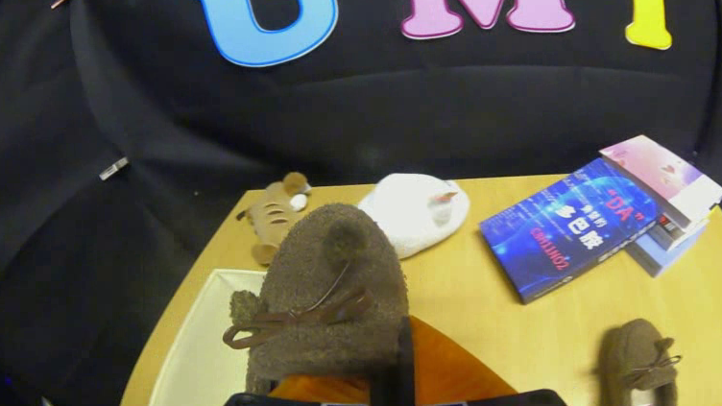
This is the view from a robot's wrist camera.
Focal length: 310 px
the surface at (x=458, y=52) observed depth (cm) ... 51.8
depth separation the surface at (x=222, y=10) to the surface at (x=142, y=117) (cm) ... 22.8
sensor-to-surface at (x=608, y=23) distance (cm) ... 38.6
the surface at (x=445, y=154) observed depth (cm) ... 68.4
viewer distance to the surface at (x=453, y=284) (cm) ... 44.8
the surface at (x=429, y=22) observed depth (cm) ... 48.5
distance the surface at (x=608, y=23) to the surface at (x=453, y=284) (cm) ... 67.3
